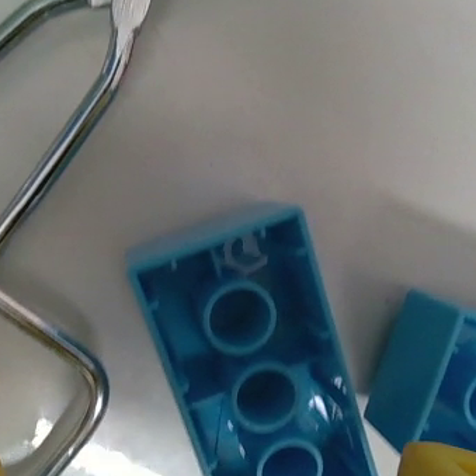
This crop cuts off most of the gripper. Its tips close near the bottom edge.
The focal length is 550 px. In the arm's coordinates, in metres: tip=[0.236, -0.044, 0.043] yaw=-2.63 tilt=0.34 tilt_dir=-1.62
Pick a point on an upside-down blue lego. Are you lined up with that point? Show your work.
Upside-down blue lego: at (257, 381)
Where the gripper would land: (193, 456)
Error right in the picture: about 0.014 m
Error up in the picture: about 0.012 m
Picture right, in the arm's axes = (cos(yaw), sin(yaw)) = (cos(-2.63), sin(-2.63)) = (-0.872, -0.490)
Picture up, in the arm's axes = (-sin(yaw), cos(yaw)) = (0.490, -0.872)
Move = error right * picture right + error up * picture up = 0.014 * (-0.872, -0.490) + 0.012 * (0.490, -0.872) = (-0.006, -0.017) m
New position = tip + move = (0.236, -0.044) + (-0.006, -0.017) = (0.230, -0.061) m
Distance to move = sqrt((-0.006)^2 + (-0.017)^2) = 0.018 m
Lined up (within 0.02 m)? 0.018 < 0.02, so yes
